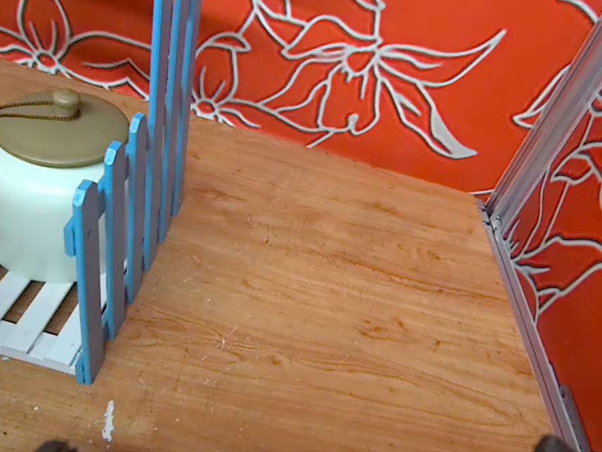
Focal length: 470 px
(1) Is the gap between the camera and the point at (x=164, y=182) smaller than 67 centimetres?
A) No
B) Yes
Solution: B) Yes
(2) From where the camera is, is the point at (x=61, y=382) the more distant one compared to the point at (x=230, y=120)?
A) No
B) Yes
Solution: A) No
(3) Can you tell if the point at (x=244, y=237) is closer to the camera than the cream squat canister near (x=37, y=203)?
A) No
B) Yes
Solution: A) No
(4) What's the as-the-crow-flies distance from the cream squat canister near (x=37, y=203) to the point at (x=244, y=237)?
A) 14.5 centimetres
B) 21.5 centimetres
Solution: B) 21.5 centimetres
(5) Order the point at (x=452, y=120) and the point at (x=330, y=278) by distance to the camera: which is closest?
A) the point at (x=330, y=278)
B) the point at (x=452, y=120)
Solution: A) the point at (x=330, y=278)
